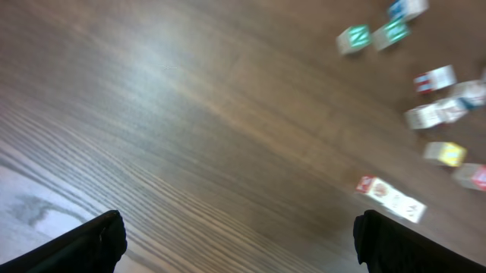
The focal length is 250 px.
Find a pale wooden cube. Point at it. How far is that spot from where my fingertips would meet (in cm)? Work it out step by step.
Where the fingertips would meet: at (240, 224), depth ≈ 9.5 cm
Pale wooden cube: at (444, 154), depth ≈ 36.5 cm
Ahead = object depth − fingertip depth = 36.5 − 9.5 = 27.0 cm
Right of the fingertips ≈ 30.2 cm
Down from the fingertips ≈ -0.8 cm
Total distance = √(ahead² + right² + down²) = √(27.0² + 30.2² + (-0.8)²) = 40.5 cm
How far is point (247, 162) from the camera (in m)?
0.372
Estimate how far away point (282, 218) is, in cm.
37.5
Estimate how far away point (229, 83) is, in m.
0.372
